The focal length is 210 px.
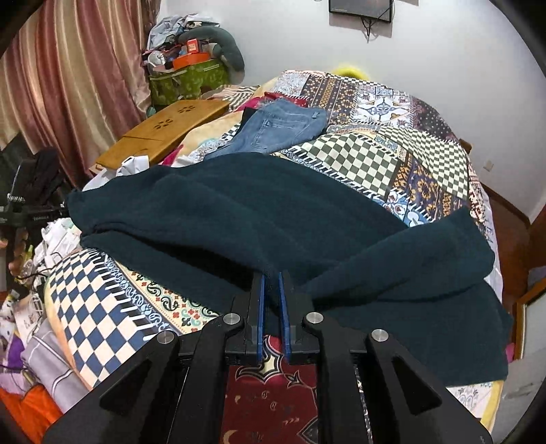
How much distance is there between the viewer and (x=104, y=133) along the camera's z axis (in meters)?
1.106

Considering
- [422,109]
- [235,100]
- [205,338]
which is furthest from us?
[235,100]

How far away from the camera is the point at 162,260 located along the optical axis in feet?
0.489

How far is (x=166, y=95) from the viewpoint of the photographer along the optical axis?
1.340 metres

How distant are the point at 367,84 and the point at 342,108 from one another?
0.216 meters

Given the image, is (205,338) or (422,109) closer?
(205,338)

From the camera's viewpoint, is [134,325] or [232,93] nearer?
[134,325]

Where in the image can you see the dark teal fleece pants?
[259,219]

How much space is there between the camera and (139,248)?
153 mm

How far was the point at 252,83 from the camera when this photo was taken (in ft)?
4.777

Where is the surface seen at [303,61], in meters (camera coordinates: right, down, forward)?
(0.262, -1.177, 1.152)

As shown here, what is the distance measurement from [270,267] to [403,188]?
304mm

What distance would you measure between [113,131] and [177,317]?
1.710 m

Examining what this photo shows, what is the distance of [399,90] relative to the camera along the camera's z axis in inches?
20.85

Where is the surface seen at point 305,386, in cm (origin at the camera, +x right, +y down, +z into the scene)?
(2.4, 9.9, 10.2)

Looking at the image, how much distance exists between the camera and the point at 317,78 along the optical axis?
62.4 centimetres

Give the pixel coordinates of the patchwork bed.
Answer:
(392, 154)

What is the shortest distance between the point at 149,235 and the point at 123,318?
0.223 ft

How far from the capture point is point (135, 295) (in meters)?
0.131
